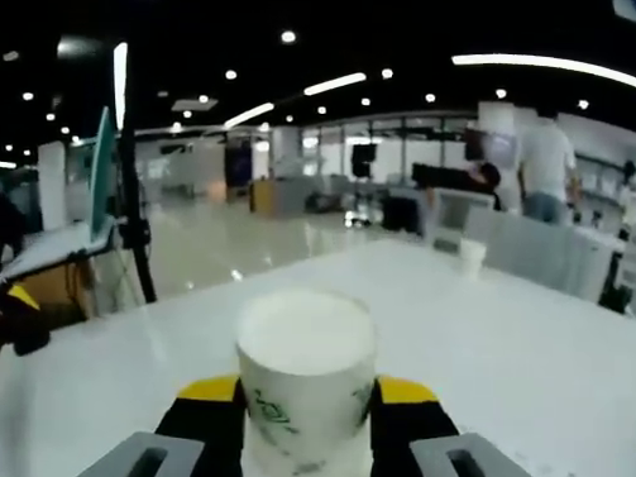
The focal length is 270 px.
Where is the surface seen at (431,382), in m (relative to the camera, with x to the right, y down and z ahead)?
(0.149, 0.181, 0.284)

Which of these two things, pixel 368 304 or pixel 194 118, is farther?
pixel 194 118

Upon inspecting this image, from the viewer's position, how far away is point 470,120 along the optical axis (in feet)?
13.98

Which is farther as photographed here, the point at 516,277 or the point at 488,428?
the point at 516,277

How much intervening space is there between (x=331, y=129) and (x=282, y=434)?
19.875 ft

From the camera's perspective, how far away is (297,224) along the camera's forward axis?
482.4 cm

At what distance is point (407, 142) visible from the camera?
5094 millimetres

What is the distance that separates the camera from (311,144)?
575.4 centimetres

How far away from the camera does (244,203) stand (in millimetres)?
5650

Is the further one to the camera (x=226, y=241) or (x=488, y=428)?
(x=226, y=241)

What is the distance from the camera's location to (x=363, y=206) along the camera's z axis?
5.37 m

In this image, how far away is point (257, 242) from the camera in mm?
3918

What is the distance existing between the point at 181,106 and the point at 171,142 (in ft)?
2.79

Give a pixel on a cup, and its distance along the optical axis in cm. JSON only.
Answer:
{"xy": [305, 389], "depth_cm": 7.0}

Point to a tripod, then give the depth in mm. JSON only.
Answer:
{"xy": [134, 224], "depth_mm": 523}

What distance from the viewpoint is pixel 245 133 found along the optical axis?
17.931ft

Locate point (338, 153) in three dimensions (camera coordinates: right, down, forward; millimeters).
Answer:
(451, -1847, 5622)

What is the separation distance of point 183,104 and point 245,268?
4106 millimetres

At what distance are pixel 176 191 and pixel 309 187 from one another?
292.0 cm
